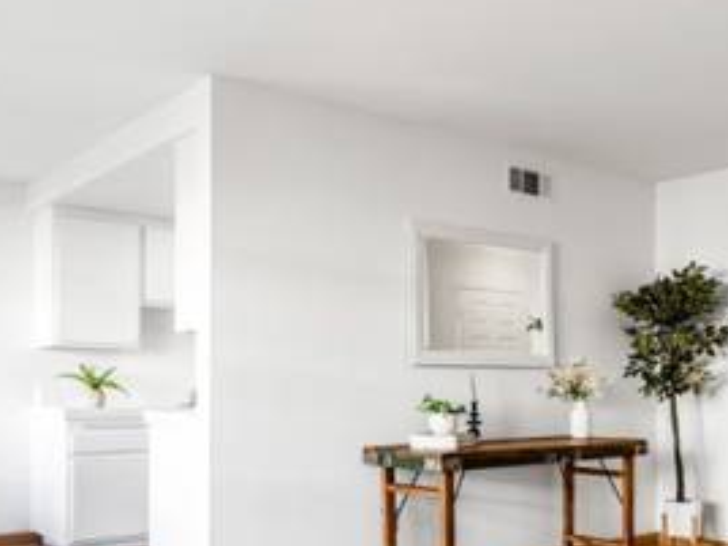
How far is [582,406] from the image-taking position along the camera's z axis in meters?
4.74

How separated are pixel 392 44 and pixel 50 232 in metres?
2.97

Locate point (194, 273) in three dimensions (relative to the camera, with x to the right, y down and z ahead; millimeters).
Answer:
(-740, 22, 3874)

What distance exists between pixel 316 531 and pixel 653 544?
2.44 m

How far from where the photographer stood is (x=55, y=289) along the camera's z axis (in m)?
5.54

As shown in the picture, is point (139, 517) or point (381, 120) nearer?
point (381, 120)

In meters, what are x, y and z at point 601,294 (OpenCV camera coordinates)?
(1.43, 0.16, 5.39)

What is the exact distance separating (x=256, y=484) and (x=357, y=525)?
59 cm

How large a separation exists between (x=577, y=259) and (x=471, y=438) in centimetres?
145

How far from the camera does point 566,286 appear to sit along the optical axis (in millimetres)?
5193

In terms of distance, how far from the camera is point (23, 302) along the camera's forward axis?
228 inches

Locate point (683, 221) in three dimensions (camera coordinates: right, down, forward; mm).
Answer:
(1994, -287, 5647)

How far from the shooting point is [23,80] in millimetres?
3929

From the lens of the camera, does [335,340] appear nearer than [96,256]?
Yes

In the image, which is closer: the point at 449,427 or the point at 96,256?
the point at 449,427

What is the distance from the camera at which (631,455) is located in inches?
182

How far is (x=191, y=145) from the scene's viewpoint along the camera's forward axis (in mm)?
4032

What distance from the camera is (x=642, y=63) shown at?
148 inches

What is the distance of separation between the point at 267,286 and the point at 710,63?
6.71 feet

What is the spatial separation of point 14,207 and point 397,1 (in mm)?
3628

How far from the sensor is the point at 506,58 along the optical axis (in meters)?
3.68
